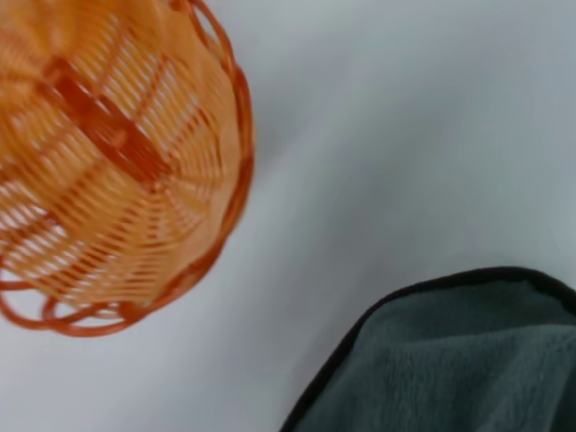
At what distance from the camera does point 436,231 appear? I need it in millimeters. 341 mm
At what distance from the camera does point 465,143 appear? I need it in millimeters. 342 mm
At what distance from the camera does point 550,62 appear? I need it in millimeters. 341 mm
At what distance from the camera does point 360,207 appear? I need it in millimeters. 345 mm
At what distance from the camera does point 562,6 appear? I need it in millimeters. 343 mm
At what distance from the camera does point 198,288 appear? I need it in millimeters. 349 mm
